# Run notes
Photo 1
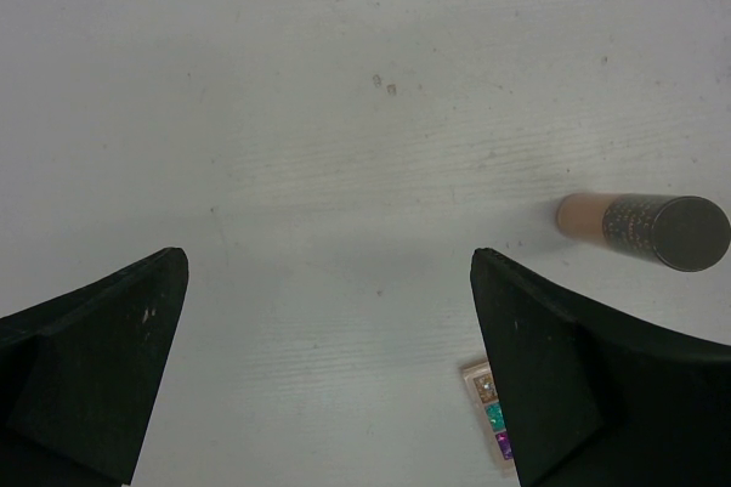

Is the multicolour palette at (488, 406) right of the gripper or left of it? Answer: Right, judging by the image.
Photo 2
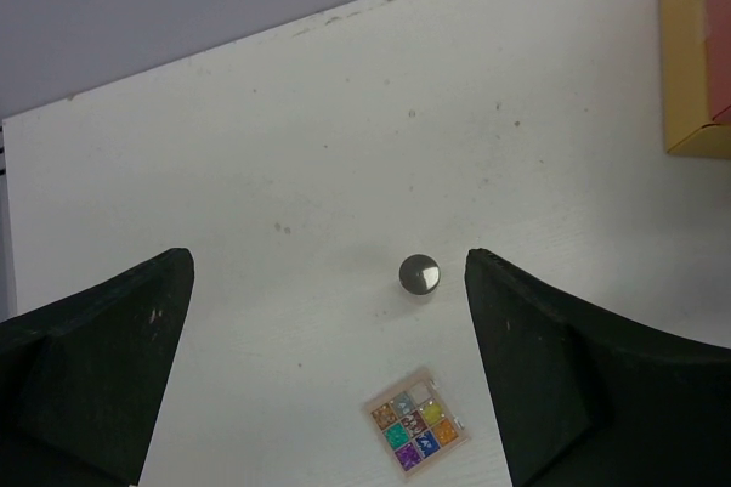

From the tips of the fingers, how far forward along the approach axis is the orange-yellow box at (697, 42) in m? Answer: About 0.293 m, forward only.
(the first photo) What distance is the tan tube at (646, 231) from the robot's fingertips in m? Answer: About 0.131 m.
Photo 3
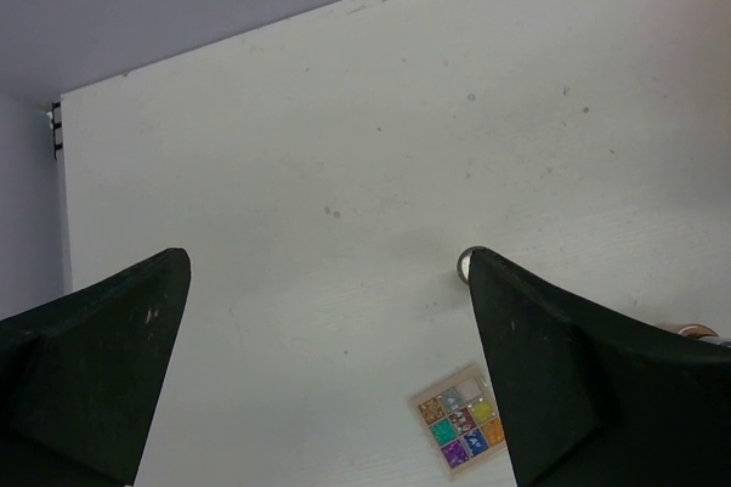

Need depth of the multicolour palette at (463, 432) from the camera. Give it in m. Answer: Looks like 0.406 m.
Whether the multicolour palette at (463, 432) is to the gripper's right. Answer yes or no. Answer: Yes.
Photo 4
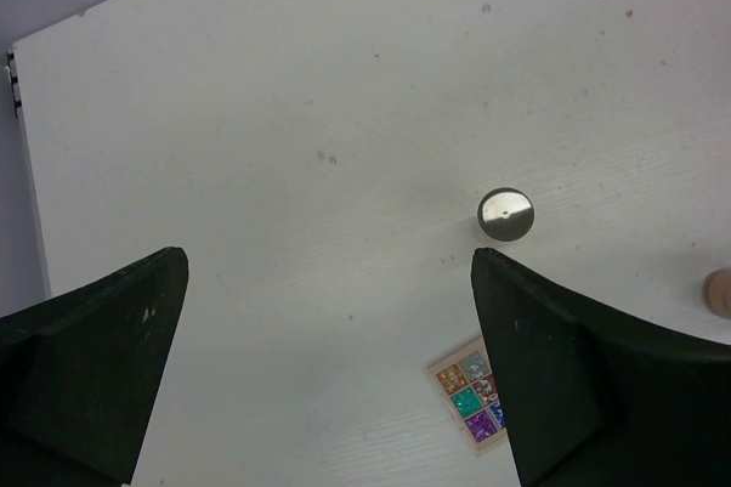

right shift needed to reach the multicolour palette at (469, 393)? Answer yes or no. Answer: Yes.
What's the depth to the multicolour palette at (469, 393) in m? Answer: Approximately 0.358 m.
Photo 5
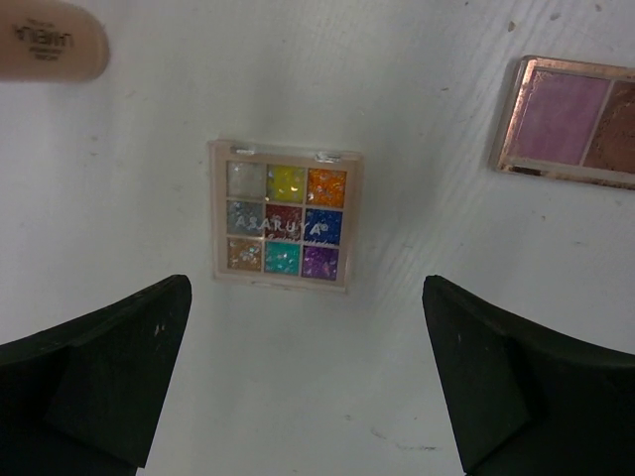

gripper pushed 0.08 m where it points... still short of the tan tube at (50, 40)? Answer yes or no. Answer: No.
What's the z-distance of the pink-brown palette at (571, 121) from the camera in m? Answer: Roughly 0.159 m from the viewpoint.
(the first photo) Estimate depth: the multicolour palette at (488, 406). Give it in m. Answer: 0.302 m or so.
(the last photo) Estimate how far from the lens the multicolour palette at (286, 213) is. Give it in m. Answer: The depth is 0.187 m.
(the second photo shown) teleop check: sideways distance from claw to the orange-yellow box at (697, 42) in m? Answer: About 0.318 m right.
